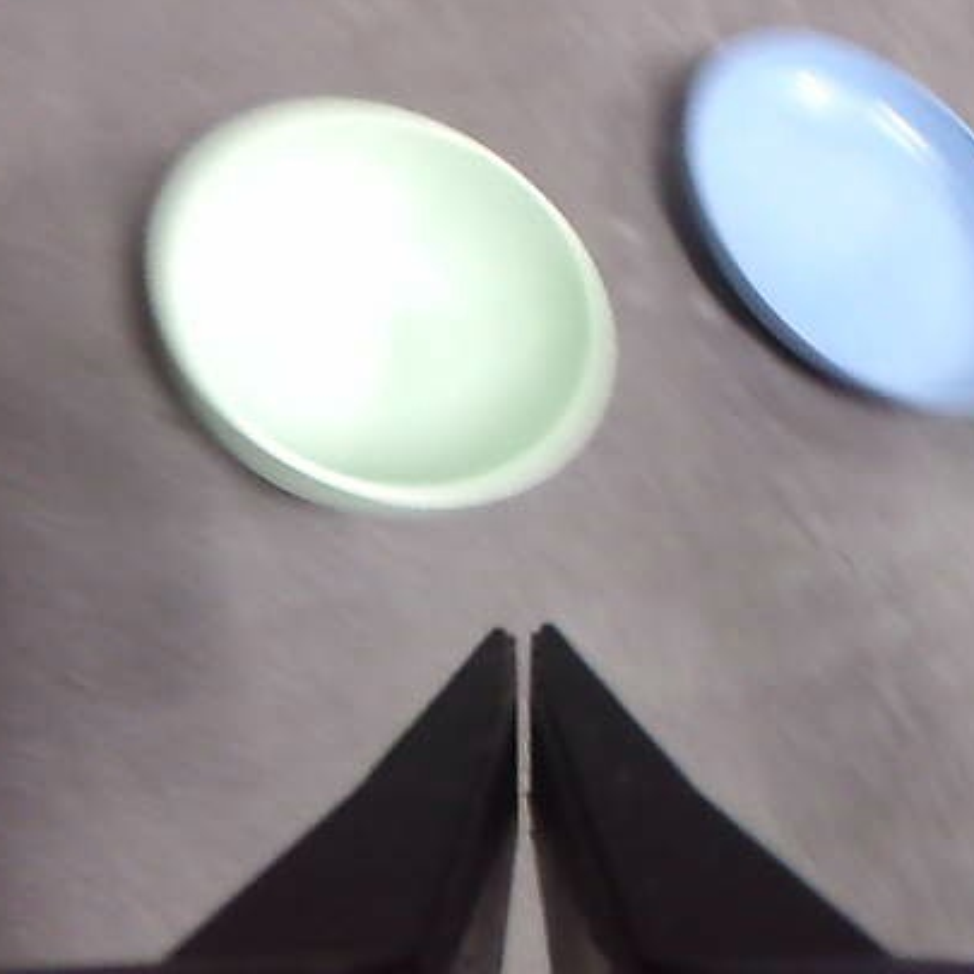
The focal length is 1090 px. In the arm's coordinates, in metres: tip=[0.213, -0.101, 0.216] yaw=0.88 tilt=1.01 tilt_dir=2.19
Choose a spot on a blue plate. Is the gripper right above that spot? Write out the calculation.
Blue plate: at (869, 217)
Spot straight below the gripper: (238, 933)
Offset right in the image ≈ 0.249 m
Offset up in the image ≈ 0.319 m
Image right, in the arm's axes = (cos(yaw), sin(yaw)) = (cos(0.88), sin(0.88)) = (0.637, 0.771)
Image up, in the arm's axes = (-sin(yaw), cos(yaw)) = (-0.771, 0.637)
Move = offset right × image right + offset up × image up = 0.249 × (0.637, 0.771) + 0.319 × (-0.771, 0.637) = (-0.087, 0.395) m
Target = tip + move = (0.213, -0.101) + (-0.087, 0.395) = (0.126, 0.294) m
Distance to move = √((-0.087)² + 0.395²) = 0.404 m
Lined up (within 0.02 m)? 0.404 ≥ 0.02, so no
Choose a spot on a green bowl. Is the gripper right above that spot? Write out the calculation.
Green bowl: at (376, 299)
Spot straight below the gripper: (238, 933)
Offset right in the image ≈ 0.016 m
Offset up in the image ≈ 0.199 m
Image right, in the arm's axes = (cos(yaw), sin(yaw)) = (cos(0.88), sin(0.88)) = (0.637, 0.771)
Image up, in the arm's axes = (-sin(yaw), cos(yaw)) = (-0.771, 0.637)
Move = offset right × image right + offset up × image up = 0.016 × (0.637, 0.771) + 0.199 × (-0.771, 0.637) = (-0.143, 0.139) m
Target = tip + move = (0.213, -0.101) + (-0.143, 0.139) = (0.070, 0.038) m
Distance to move = √((-0.143)² + 0.139²) = 0.199 m
Lined up (within 0.02 m)? 0.199 ≥ 0.02, so no
